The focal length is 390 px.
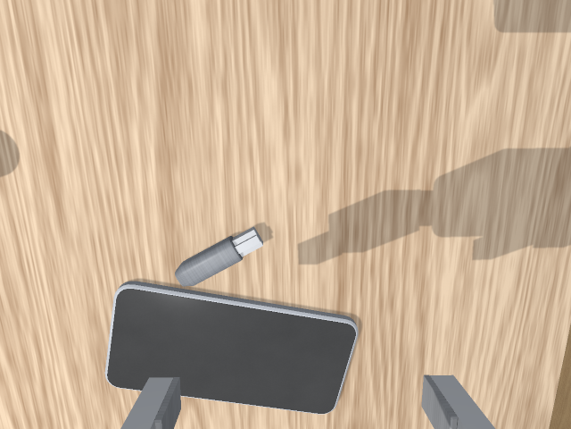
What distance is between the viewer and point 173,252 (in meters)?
0.242

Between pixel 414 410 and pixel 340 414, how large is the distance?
55 mm

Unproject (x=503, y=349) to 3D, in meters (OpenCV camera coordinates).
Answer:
(0.156, 0.096, 0.279)

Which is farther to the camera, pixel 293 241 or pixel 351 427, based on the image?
pixel 351 427

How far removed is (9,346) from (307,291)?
195 mm

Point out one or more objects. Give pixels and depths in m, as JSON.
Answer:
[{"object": "phone", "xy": [228, 348], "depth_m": 0.254}, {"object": "plug", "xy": [218, 257], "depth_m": 0.230}]

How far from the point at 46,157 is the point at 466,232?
0.846 feet

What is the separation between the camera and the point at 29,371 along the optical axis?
0.846 feet

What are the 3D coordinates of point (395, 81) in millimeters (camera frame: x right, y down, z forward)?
(63, -76, 224)

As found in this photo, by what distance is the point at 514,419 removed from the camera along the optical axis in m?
0.298

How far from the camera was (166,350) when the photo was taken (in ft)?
0.825

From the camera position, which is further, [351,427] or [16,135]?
[351,427]

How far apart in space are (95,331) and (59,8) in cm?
18.9

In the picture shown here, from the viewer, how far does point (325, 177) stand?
236 mm

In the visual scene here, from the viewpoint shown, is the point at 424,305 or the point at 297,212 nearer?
the point at 297,212

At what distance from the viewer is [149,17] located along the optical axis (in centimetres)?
20.6

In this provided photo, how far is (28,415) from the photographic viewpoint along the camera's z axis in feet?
0.875

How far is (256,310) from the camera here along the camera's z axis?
0.248m
